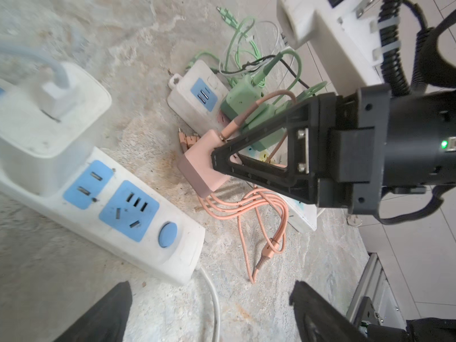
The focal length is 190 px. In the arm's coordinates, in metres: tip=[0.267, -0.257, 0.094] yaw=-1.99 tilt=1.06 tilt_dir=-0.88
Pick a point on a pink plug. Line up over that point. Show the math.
Pink plug: at (203, 171)
Going straight down, the gripper lands at: (139, 286)
Offset right in the picture ~ 0.021 m
Offset up in the picture ~ 0.084 m
Picture right, in the arm's axes = (cos(yaw), sin(yaw)) = (cos(-1.99), sin(-1.99)) = (-0.407, -0.913)
Picture up, in the arm's axes = (-sin(yaw), cos(yaw)) = (0.913, -0.407)
Move = offset right * picture right + offset up * picture up = 0.021 * (-0.407, -0.913) + 0.084 * (0.913, -0.407) = (0.068, -0.053) m
New position = tip + move = (0.267, -0.257) + (0.068, -0.053) = (0.335, -0.310) m
Distance to move = sqrt(0.068**2 + (-0.053)**2) = 0.086 m
Lined up already (within 0.02 m)? 0.086 >= 0.02, so no
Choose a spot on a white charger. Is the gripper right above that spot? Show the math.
White charger: at (37, 138)
Going straight down, the gripper lands at: (139, 286)
Offset right in the picture ~ -0.081 m
Offset up in the picture ~ 0.054 m
Picture right, in the arm's axes = (cos(yaw), sin(yaw)) = (cos(-1.99), sin(-1.99)) = (-0.407, -0.913)
Picture up, in the arm's axes = (-sin(yaw), cos(yaw)) = (0.913, -0.407)
Move = offset right * picture right + offset up * picture up = -0.081 * (-0.407, -0.913) + 0.054 * (0.913, -0.407) = (0.082, 0.052) m
New position = tip + move = (0.267, -0.257) + (0.082, 0.052) = (0.349, -0.205) m
Distance to move = sqrt(0.082**2 + 0.052**2) = 0.097 m
Lined up (within 0.02 m)? 0.097 >= 0.02, so no
